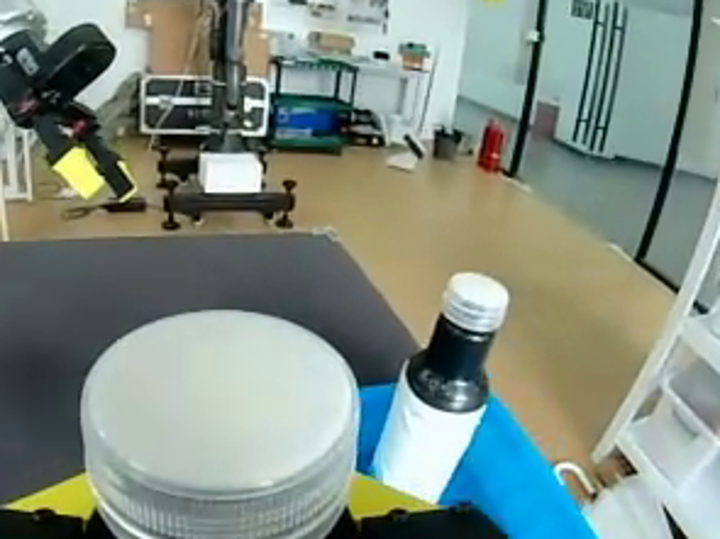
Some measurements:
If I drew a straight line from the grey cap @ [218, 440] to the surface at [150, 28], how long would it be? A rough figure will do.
14 feet
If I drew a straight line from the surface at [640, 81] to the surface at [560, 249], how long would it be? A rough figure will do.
5 feet
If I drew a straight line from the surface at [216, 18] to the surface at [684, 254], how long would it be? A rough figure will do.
10 feet
